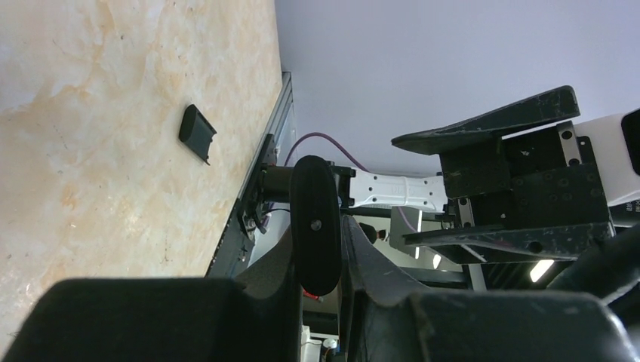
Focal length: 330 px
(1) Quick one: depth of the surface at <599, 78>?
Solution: 67.7 centimeters.
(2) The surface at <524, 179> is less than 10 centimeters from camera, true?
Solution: No.
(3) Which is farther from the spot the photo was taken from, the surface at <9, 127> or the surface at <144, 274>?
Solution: The surface at <144, 274>.
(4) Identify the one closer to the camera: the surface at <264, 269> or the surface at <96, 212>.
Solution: The surface at <264, 269>.
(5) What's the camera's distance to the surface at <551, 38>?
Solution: 63.3 centimeters.
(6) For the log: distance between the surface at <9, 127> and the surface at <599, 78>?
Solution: 91.6 centimeters.
